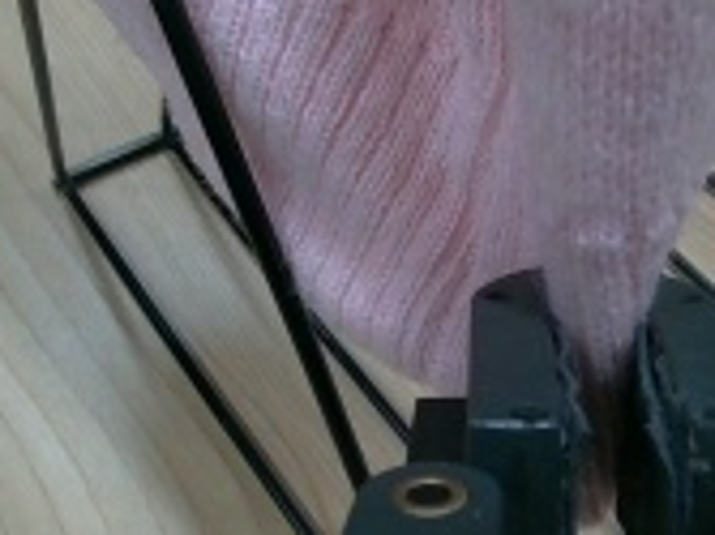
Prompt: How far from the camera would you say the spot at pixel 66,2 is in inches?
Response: 13.1 inches.

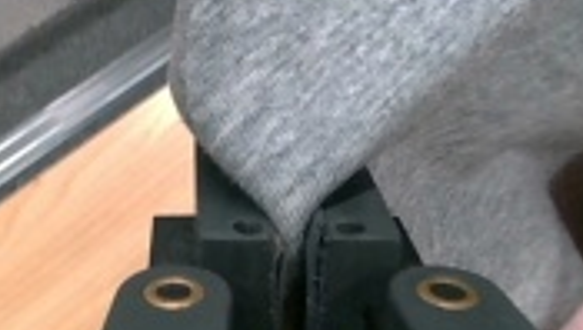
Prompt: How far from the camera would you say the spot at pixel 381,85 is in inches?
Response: 3.9 inches.

